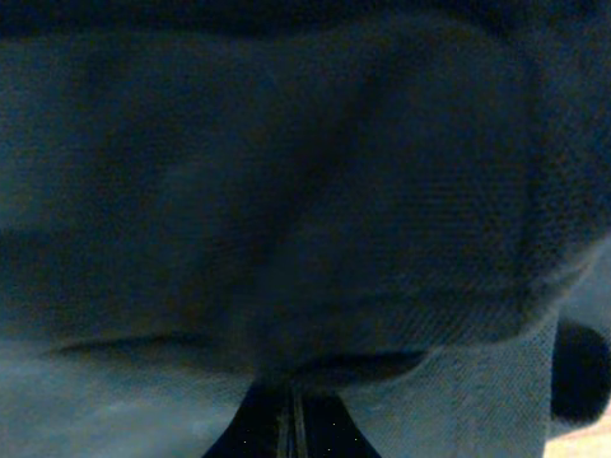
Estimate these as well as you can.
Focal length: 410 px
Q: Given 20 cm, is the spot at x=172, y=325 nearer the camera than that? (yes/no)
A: Yes.
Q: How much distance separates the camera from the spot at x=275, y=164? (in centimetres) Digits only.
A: 8.1
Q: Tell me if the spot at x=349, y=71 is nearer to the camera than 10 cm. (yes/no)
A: Yes.
